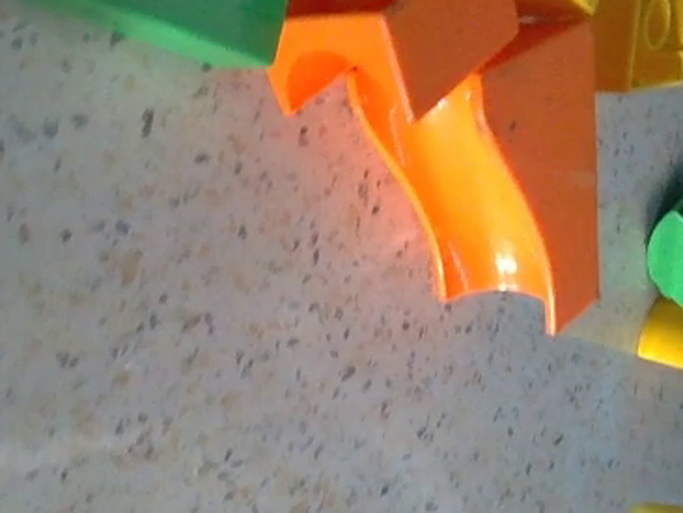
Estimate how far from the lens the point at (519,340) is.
Around 22.0 cm.
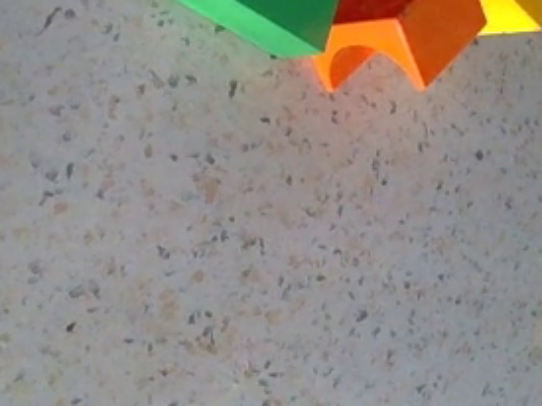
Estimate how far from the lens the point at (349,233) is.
Around 21.2 cm.
